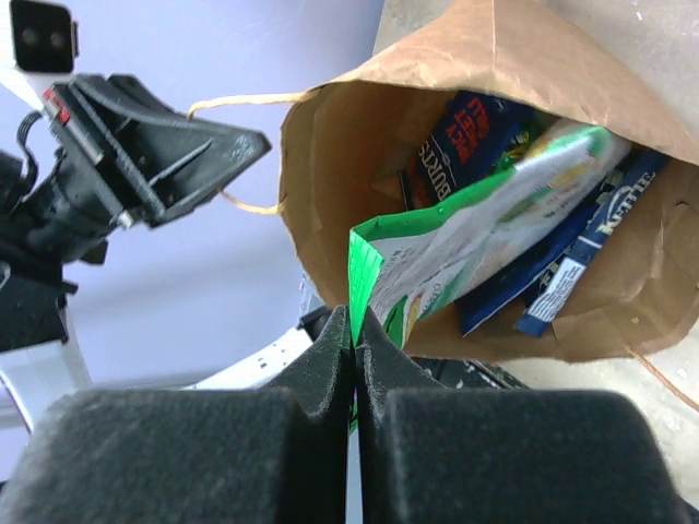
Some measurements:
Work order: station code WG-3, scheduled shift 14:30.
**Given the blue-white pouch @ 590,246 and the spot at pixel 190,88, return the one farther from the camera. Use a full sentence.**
From the camera's viewpoint, the farther of the blue-white pouch @ 590,246 and the spot at pixel 190,88 is the spot at pixel 190,88.

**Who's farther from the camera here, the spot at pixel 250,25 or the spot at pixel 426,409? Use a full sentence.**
From the camera's viewpoint, the farther of the spot at pixel 250,25 and the spot at pixel 426,409 is the spot at pixel 250,25.

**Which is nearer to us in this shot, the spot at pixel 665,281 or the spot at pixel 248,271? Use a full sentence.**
Of the spot at pixel 665,281 and the spot at pixel 248,271, the lower depth value goes to the spot at pixel 665,281.

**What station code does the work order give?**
The station code is WG-3.

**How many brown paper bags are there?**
There is one brown paper bag.

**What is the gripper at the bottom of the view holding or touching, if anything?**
It is holding the edge of a green and white plastic packet.

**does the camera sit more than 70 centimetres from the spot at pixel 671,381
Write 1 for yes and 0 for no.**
0

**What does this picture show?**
A robot gripper is at a green and white packet in an open brown paper bag that also holds dark blue packets, with another black robot gripper by the bag's handle.

